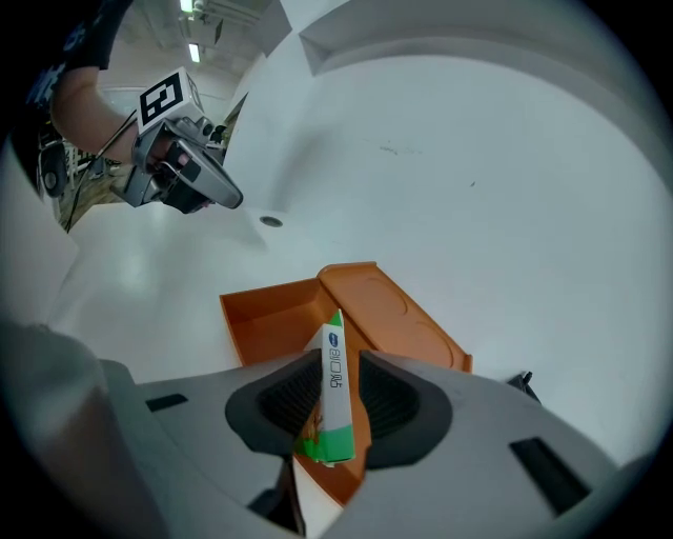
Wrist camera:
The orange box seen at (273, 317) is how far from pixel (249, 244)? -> around 24.9 centimeters
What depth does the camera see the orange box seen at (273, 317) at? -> around 24.5 centimeters
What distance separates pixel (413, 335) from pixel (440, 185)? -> around 30.9 centimeters
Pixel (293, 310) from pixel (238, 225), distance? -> around 35.5 centimeters
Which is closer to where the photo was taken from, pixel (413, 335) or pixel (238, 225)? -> pixel (413, 335)
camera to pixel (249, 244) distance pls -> around 39.7 centimeters
